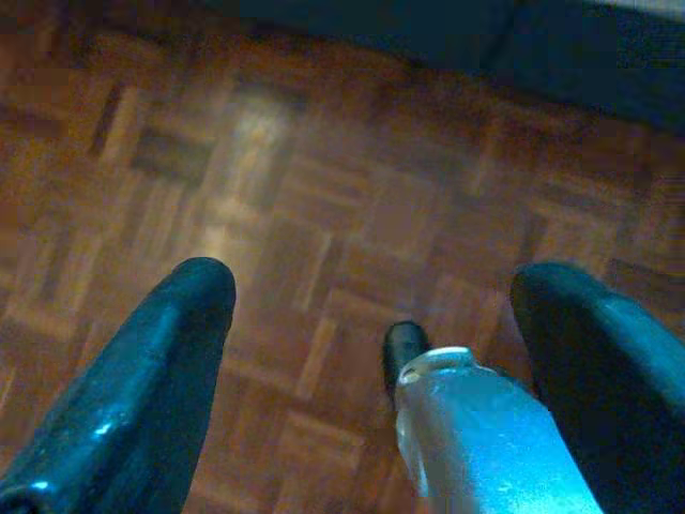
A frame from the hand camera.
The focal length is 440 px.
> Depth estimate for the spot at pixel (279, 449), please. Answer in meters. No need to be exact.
0.65 m
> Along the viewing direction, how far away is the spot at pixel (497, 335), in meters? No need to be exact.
0.64 m
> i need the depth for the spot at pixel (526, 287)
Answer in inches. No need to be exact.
4 in
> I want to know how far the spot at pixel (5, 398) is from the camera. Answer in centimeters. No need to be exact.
68 cm
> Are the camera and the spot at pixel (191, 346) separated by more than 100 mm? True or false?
false
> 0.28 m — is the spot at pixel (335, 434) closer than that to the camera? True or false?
false
